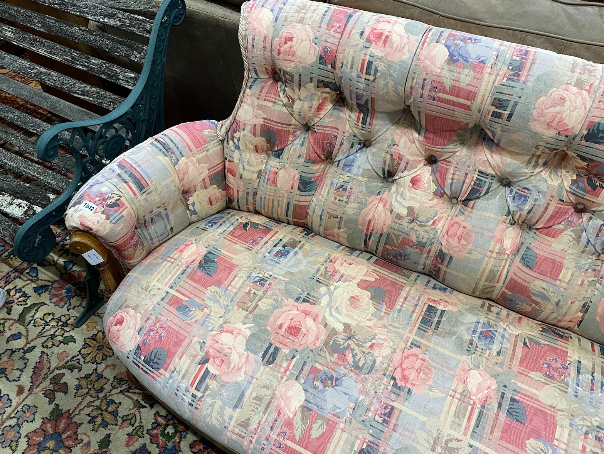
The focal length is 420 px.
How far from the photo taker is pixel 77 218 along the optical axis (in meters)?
0.94

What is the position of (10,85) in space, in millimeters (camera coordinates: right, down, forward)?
(-1120, -544, 1623)

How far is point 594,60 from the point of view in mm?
855

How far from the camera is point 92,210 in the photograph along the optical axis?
95 cm

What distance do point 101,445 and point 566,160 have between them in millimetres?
1322

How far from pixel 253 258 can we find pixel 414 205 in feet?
1.38

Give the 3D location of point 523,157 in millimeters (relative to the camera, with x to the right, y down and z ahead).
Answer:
(460, -144, 870)

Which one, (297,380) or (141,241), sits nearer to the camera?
(297,380)

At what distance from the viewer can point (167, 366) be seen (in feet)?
3.04

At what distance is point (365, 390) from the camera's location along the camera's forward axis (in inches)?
34.1

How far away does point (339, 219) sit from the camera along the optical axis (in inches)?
42.3

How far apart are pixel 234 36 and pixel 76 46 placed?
85 centimetres

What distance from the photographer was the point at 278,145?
1.10 m

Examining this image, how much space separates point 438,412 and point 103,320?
2.58ft

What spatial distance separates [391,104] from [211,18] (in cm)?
68

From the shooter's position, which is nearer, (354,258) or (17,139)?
(354,258)

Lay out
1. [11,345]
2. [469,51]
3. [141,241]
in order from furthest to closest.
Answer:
[11,345] > [141,241] > [469,51]

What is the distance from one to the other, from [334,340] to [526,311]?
44 centimetres

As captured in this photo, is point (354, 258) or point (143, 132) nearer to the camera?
point (354, 258)

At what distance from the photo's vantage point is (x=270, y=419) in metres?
0.84

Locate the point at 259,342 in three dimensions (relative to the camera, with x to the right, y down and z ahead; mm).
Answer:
(-94, 257, 938)

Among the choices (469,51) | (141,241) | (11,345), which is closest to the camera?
(469,51)

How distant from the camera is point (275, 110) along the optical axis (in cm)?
107
